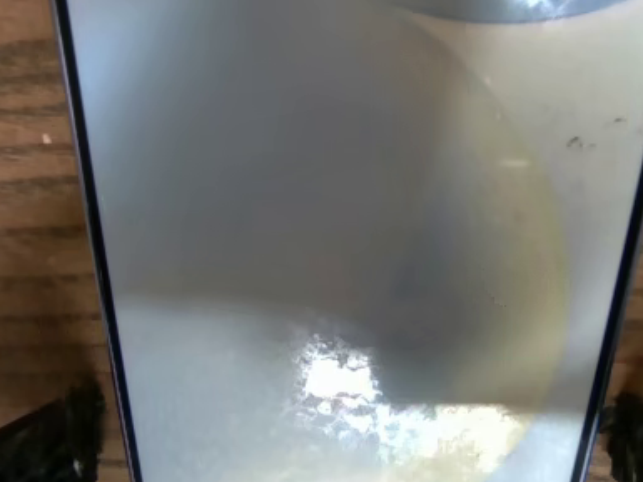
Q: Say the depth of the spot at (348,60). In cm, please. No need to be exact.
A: 7 centimetres.
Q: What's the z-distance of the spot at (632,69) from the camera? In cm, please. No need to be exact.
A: 6 centimetres.
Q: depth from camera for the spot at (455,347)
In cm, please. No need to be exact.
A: 8 centimetres.
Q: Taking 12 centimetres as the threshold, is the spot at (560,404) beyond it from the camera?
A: No.
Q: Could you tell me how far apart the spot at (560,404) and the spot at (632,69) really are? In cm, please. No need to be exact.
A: 5 centimetres.
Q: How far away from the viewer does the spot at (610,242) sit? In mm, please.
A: 73 millimetres.
